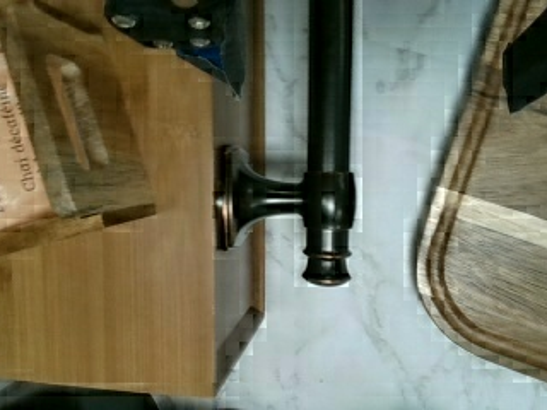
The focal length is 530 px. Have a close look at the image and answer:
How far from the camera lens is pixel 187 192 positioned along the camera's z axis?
219 mm

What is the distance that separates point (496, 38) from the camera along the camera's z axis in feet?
0.972

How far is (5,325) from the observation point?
0.788 feet

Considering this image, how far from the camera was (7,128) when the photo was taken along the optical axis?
7.57 inches

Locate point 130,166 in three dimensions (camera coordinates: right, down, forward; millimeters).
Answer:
(-57, -15, 208)

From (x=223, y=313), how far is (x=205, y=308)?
3.2 centimetres

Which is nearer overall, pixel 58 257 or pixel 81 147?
pixel 81 147

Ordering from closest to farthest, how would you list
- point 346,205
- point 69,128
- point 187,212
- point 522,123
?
1. point 69,128
2. point 187,212
3. point 346,205
4. point 522,123

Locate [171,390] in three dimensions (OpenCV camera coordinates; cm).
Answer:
(-4.4, 8.0, 22.9)

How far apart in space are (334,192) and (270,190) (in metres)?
0.031

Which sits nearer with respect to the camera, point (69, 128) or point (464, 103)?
point (69, 128)

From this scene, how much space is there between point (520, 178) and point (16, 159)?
0.259 metres

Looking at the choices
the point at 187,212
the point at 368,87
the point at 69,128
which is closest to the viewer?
the point at 69,128

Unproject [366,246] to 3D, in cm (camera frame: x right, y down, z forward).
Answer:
(5.9, 2.7, 33.5)

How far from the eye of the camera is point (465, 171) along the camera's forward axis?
0.308 m

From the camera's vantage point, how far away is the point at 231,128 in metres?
0.265

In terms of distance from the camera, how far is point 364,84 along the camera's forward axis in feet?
1.066

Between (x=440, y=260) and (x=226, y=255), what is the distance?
135 mm

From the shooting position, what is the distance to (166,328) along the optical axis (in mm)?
227

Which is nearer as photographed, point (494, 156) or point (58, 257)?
point (58, 257)

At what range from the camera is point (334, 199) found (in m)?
0.251

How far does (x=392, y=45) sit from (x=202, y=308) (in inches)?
7.82

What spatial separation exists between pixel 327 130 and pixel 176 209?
0.269ft
